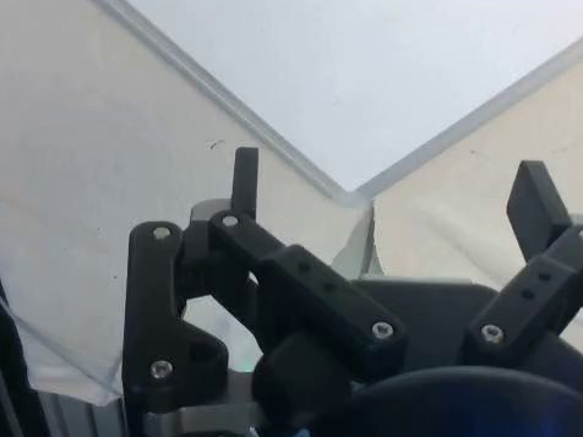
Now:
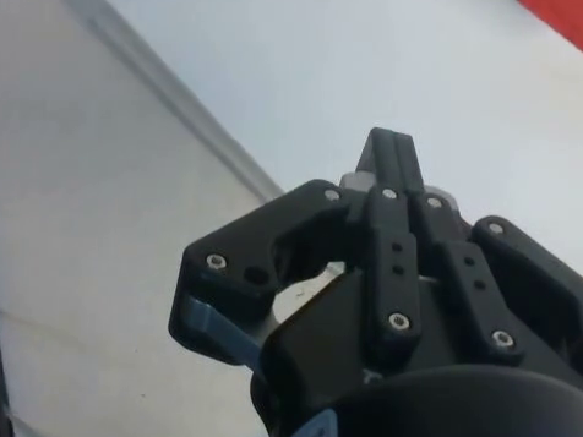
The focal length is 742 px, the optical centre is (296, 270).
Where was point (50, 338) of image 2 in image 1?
[27, 224]
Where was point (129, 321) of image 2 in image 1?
[84, 196]
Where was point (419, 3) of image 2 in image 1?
out of view
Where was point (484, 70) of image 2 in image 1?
out of view
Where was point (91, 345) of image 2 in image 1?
[61, 228]
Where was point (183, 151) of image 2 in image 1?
[82, 13]
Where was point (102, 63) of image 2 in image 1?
out of view
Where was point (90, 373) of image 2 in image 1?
[67, 259]
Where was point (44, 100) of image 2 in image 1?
out of view
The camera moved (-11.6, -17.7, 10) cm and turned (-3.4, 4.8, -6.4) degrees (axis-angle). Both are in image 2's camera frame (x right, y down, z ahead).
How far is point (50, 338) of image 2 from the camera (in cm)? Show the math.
Same point in image 1: (27, 224)
Lens distortion: small
Corrected for the turn = (27, 224) rotated by (3.4, -4.8, 6.4) degrees = (-38, 143)
Parallax in y = 143 − 338 = -195 px
Pixels from centre = 143 − 270 = -127 px
Depth = (focal length × move down − pixels from centre × move ahead) / parallax = (742 × (-17.7) − (-127) × 10) / (-195) = (-13133.4 − (-1270)) / (-195) = -11863.4 / (-195) = 60.8 cm
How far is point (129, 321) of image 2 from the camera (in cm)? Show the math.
Same point in image 1: (84, 196)
Lens distortion: small
Corrected for the turn = (84, 196) rotated by (3.4, -4.8, 6.4) degrees = (25, 121)
Parallax in y = 121 − 321 = -200 px
Pixels from centre = 121 − 270 = -149 px
Depth = (focal length × move down − pixels from centre × move ahead) / parallax = (742 × (-17.7) − (-149) × 10) / (-200) = (-13133.4 − (-1490)) / (-200) = -11643.4 / (-200) = 58.2 cm
